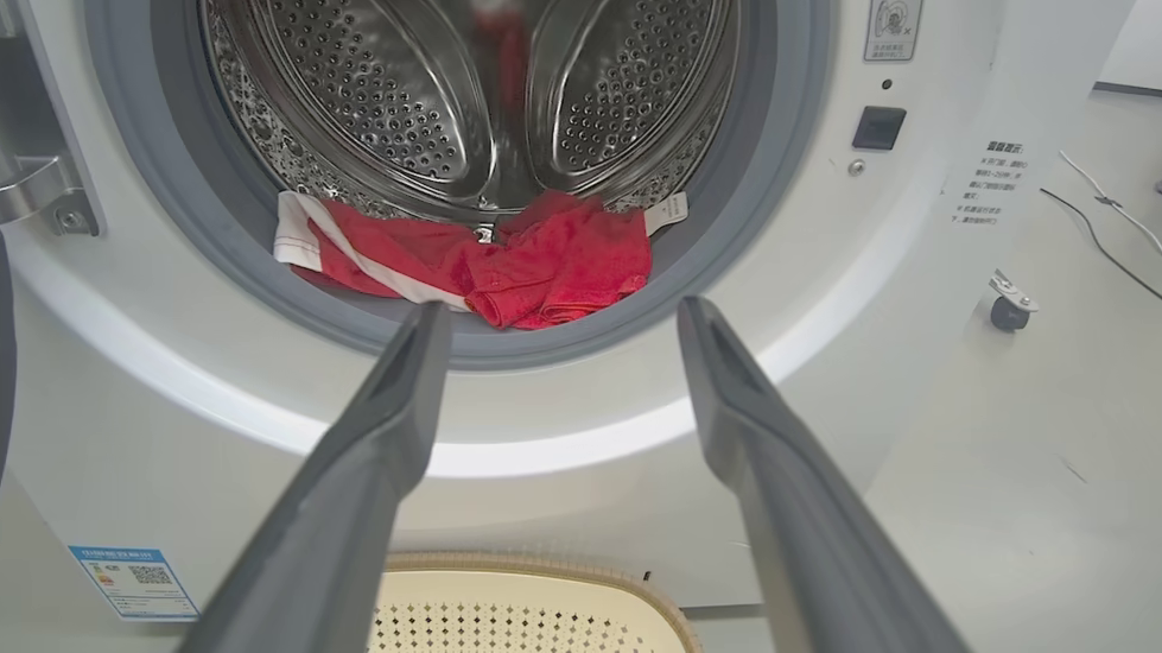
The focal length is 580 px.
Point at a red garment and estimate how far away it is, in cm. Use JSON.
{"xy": [571, 262], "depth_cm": 33.9}
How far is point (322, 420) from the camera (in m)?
0.359
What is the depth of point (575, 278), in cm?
33.8
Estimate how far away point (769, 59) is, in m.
0.267
